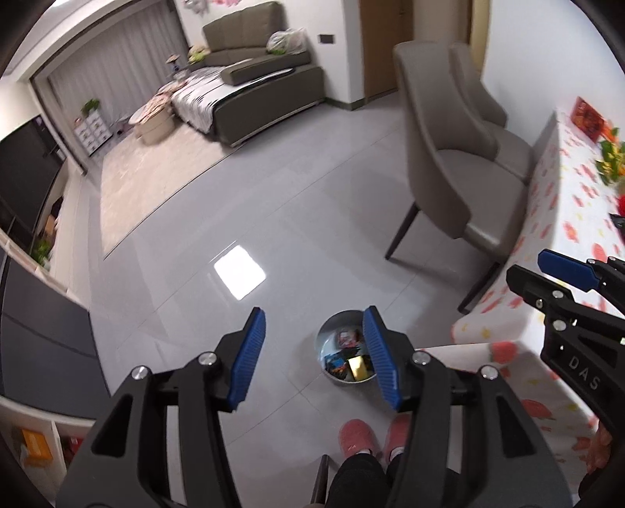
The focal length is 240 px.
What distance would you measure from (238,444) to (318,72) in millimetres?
2546

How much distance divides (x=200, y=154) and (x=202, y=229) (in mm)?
900

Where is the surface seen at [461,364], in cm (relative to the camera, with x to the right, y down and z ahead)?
(21.5, 16.3, 27.5)

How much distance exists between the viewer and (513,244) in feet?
1.711

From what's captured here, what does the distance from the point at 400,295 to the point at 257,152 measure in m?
1.386

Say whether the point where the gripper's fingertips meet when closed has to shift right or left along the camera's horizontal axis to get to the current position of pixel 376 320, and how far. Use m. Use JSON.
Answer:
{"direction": "right", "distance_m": 0.029}

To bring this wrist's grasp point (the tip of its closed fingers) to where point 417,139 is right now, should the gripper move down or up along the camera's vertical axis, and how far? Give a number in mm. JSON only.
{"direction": "up", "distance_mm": 330}

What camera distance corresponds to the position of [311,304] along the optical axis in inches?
38.77

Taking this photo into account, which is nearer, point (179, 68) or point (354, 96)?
point (354, 96)

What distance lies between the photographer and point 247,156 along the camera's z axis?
5.305ft

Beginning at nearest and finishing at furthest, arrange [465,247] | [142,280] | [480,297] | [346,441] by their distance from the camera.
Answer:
[346,441], [480,297], [465,247], [142,280]

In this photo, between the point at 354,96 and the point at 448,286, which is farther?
the point at 354,96

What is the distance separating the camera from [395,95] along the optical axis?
6.521 ft

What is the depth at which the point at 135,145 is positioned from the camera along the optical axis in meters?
2.341

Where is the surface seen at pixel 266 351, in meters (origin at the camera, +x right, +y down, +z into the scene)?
(-0.191, 0.394, 0.901)

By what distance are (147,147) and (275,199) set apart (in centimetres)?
216.5

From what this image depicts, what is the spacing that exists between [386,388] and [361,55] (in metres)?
2.227

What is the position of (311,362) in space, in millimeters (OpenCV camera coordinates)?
(-8, 421, 861)

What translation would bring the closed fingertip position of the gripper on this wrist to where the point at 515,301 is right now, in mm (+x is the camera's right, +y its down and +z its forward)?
(295, 36, 123)

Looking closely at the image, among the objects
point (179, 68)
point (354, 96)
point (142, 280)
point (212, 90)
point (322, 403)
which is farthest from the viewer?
point (179, 68)

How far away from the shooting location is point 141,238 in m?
1.331

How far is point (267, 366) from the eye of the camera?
865mm

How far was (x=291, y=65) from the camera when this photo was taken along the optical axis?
1577 millimetres

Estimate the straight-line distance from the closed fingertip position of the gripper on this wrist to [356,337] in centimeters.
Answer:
78.2

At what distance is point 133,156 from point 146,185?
105.0 centimetres

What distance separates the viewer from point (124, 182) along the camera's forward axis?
1822 mm

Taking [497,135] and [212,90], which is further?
[212,90]
